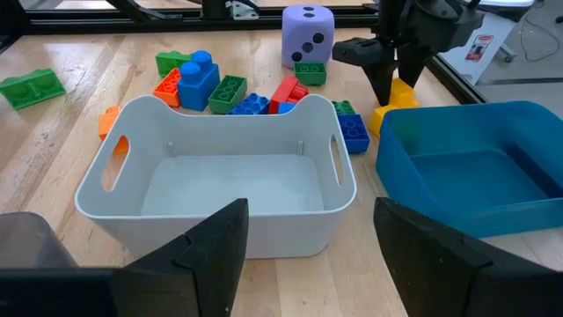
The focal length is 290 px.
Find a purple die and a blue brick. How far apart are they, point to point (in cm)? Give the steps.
Purple die: at (308, 20), depth ≈ 41.8 cm
Blue brick: at (198, 83), depth ≈ 36.7 cm
Offset in the image plane ≈ 18.1 cm
Depth offset = 41.8 - 36.7 = 5.1 cm
Total distance = √(offset in the image plane² + depth offset²) = √(18.1² + 5.1²) = 18.8 cm
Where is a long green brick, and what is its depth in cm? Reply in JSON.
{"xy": [171, 60], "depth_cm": 42.1}
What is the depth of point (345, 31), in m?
0.58
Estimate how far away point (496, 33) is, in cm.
167.6
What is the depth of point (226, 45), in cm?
52.6
